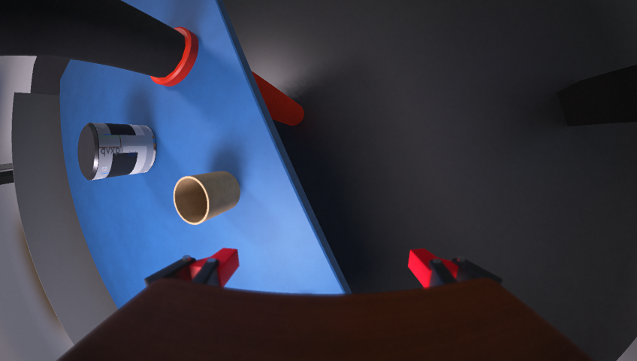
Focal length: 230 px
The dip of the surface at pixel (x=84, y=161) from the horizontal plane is 0°.
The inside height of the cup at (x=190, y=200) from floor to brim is 5.9 cm.
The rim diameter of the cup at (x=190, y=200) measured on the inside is 4.6 cm.
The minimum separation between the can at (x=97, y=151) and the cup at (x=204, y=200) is 10.8 cm.
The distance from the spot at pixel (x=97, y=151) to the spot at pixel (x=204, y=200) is 15.5 cm.
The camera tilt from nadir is 12°.
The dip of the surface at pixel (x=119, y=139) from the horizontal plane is 90°.
